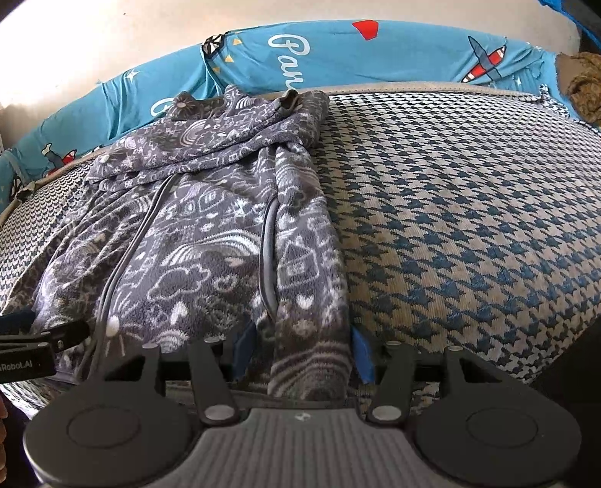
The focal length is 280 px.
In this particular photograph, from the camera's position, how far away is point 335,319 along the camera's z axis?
0.494 feet

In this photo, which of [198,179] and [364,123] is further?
[364,123]

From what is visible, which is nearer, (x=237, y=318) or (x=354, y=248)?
(x=237, y=318)

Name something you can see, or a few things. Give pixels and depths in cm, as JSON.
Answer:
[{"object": "blue-and-cream houndstooth cover", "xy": [473, 226], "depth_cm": 20.3}, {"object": "jacket", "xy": [209, 241], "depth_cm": 21.4}]

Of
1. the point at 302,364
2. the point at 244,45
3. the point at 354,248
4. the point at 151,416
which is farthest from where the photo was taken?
the point at 244,45

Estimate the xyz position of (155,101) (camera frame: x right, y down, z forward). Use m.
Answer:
(-0.323, -0.323, 0.521)

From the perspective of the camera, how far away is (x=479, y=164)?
0.27m

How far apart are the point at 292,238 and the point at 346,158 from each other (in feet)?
0.54

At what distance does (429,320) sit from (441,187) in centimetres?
14.3

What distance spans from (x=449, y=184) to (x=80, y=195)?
56.1 cm

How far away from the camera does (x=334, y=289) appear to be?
0.530 ft

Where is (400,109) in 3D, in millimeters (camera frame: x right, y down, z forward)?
(162, -222, 410)

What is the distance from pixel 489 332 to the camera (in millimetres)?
151

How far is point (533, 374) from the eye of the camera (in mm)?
138

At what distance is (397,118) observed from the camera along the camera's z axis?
385 mm

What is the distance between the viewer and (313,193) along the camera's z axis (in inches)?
9.05

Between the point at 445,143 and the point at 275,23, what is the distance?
502 mm

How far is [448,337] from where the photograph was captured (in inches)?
6.10
